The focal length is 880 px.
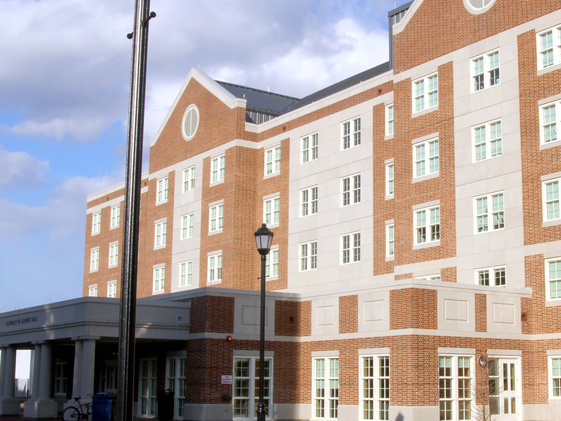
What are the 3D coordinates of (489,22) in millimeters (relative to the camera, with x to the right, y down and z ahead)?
(8244, -7444, 34257)

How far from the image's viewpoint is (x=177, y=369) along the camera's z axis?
115 feet

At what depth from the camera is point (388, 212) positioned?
127 ft

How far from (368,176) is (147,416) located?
47.1 ft

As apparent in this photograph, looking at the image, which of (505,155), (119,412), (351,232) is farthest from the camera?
(351,232)

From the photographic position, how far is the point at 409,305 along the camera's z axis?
2869 centimetres

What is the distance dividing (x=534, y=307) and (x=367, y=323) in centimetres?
612

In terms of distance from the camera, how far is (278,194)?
46.6 metres

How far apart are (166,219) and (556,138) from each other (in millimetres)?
28946

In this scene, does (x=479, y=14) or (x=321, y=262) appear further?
(x=321, y=262)

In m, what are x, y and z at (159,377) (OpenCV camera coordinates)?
(-4.86, 6.71, 36.16)

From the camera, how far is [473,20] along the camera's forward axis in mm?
34996

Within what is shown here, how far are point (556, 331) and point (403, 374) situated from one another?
5.99m

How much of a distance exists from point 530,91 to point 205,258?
23.2 meters

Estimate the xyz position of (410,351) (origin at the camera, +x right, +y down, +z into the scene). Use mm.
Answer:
(4236, 4592, 28423)

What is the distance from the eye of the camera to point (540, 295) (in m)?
30.9

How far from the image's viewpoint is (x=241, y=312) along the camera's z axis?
111 ft

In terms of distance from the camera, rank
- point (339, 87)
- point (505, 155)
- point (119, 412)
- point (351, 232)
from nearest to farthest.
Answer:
point (119, 412) < point (505, 155) < point (351, 232) < point (339, 87)

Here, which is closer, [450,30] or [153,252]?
[450,30]

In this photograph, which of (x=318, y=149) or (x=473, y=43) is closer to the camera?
(x=473, y=43)

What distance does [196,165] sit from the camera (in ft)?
169

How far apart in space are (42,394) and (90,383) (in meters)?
4.03

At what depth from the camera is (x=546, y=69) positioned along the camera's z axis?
31.7m
